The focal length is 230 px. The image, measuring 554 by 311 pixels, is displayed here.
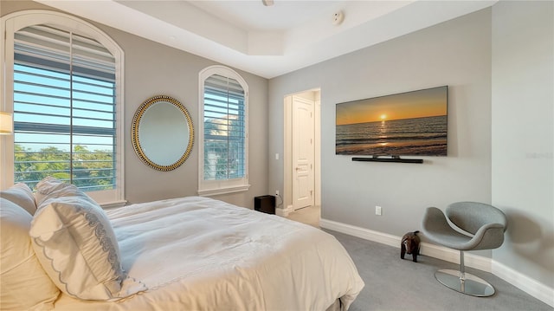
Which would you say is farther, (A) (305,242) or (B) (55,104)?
(B) (55,104)

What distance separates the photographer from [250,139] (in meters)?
4.40

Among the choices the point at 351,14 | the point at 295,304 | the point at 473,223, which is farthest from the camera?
the point at 351,14

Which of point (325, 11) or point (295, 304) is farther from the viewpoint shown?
point (325, 11)

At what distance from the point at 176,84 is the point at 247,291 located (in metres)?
3.14

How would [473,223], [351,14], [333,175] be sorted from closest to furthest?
1. [473,223]
2. [351,14]
3. [333,175]

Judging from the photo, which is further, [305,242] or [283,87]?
[283,87]

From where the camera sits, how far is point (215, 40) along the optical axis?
10.4 ft

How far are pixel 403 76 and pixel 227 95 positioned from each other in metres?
2.71

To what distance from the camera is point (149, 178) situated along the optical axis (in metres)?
3.12

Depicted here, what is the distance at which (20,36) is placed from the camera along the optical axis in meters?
2.26

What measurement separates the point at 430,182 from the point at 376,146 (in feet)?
2.50

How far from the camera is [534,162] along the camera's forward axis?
202cm

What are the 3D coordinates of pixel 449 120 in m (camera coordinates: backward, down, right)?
(-2.63, -0.40, 1.97)

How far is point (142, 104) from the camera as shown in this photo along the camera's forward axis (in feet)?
9.91

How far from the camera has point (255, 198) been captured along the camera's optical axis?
4.36m

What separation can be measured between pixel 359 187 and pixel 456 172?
3.88 feet

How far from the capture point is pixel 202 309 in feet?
3.09

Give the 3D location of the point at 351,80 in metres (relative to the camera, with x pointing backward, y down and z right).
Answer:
(-3.49, -1.13, 1.13)

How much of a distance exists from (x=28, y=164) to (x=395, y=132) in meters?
4.09

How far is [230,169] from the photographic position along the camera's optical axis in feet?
13.4

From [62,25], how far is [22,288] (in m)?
2.86

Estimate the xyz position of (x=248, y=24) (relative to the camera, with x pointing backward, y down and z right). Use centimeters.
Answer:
(-336, -190, -41)
